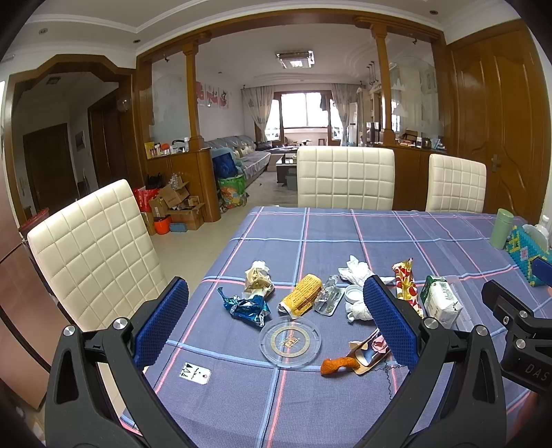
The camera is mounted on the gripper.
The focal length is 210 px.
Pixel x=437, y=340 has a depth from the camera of 0.05 m.
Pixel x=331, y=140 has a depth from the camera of 4.84 m.
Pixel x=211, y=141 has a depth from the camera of 3.86 m.
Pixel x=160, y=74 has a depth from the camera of 2.06 m.
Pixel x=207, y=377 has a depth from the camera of 0.22 m.
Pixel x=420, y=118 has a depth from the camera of 1.96 m.
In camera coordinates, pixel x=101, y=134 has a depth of 2.36 m.
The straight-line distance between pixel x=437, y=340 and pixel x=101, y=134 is 3.95 m.
